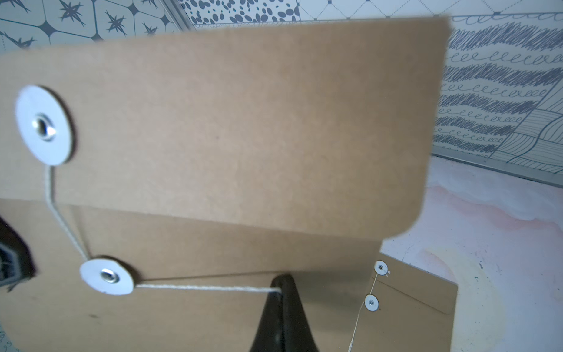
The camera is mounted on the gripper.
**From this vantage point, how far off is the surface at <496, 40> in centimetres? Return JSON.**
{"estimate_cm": 29.5}

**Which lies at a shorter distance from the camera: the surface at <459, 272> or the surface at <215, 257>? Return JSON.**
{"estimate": "surface at <215, 257>"}

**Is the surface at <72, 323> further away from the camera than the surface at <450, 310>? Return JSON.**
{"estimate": false}

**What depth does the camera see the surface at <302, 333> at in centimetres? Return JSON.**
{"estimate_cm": 6.4}

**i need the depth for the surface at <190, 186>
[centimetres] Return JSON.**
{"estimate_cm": 6.4}

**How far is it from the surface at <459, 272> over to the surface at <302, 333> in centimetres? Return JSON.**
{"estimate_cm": 44.8}

